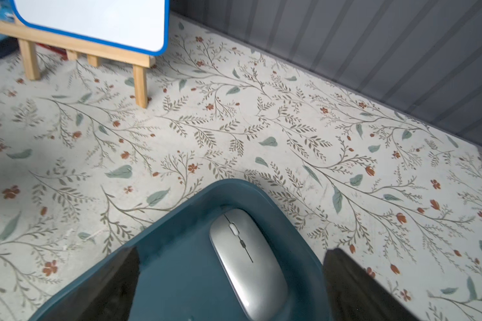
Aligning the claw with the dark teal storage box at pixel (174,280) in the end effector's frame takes 7 centimeters left and 15 centimeters down.
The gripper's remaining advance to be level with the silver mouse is 9 centimeters.
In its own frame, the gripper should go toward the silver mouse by 1 centimeter right and 14 centimeters down.
